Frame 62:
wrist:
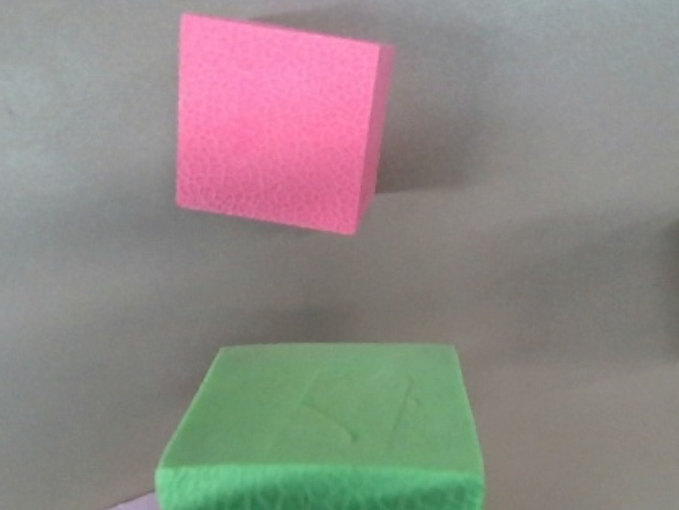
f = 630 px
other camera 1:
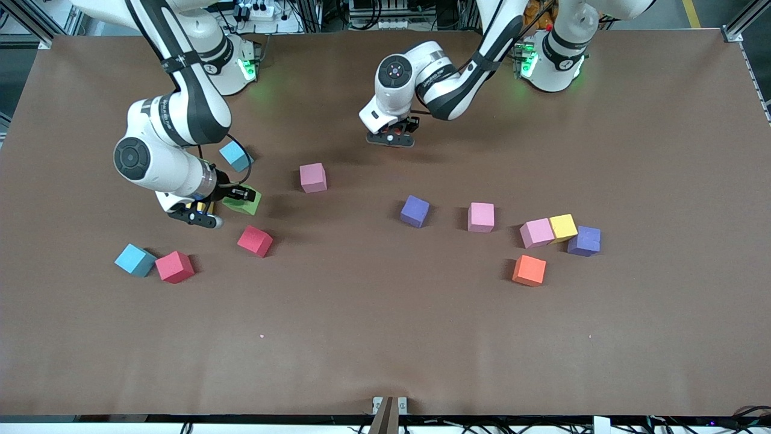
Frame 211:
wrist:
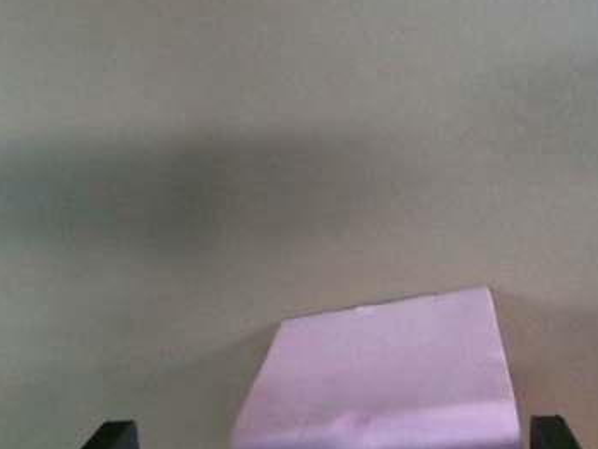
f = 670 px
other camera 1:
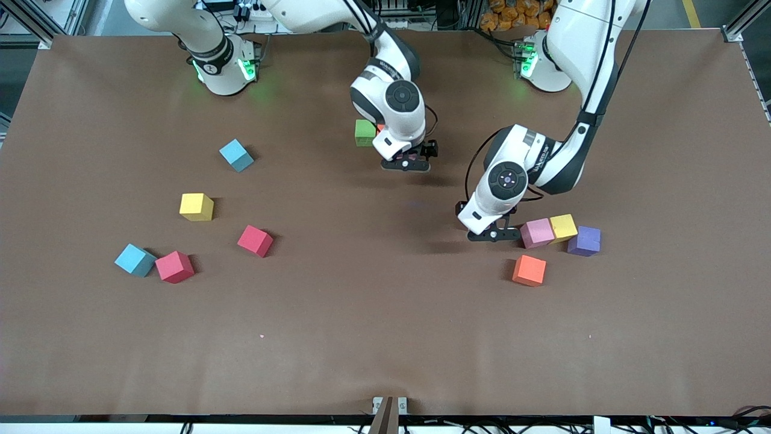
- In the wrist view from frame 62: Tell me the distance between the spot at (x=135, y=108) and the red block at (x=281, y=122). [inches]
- 3.9 inches
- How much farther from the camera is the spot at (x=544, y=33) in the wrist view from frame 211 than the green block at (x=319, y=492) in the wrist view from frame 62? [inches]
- 2.2 inches
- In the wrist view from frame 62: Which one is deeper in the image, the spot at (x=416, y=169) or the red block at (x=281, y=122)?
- the spot at (x=416, y=169)
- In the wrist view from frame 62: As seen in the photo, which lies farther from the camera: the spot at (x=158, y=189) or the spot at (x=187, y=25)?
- the spot at (x=158, y=189)
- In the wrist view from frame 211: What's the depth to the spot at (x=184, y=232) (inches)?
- 7.9 inches
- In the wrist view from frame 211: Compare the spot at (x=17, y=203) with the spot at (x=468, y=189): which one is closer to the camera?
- the spot at (x=468, y=189)
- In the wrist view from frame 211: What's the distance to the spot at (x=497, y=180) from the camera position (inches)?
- 7.0 inches
